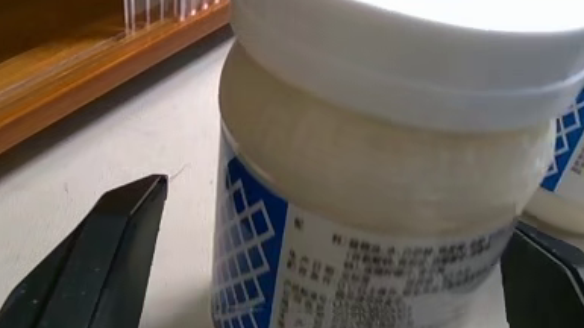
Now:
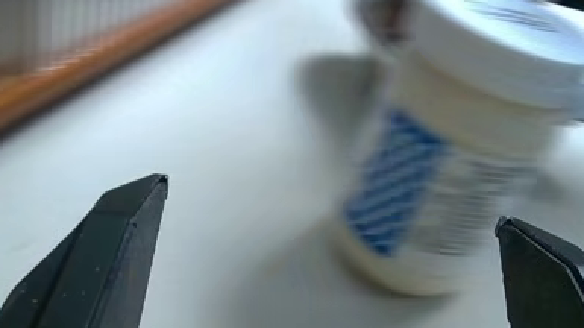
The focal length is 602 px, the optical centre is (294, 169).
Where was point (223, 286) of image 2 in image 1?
hidden
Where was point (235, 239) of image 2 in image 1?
hidden
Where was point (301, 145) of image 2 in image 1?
hidden
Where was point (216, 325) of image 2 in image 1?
hidden
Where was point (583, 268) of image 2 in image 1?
on the gripper
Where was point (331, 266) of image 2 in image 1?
hidden
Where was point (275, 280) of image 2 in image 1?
hidden
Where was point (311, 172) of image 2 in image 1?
hidden
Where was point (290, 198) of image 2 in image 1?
hidden
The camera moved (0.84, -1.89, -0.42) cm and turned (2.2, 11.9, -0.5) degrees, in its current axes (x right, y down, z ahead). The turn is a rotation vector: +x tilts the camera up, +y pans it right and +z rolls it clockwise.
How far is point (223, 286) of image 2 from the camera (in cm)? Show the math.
Match in image 1: hidden, so can't triangulate
Depth by eye: about 22.6 cm
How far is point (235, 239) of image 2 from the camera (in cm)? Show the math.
Match in image 1: hidden, so can't triangulate
Depth by eye: about 24.7 cm
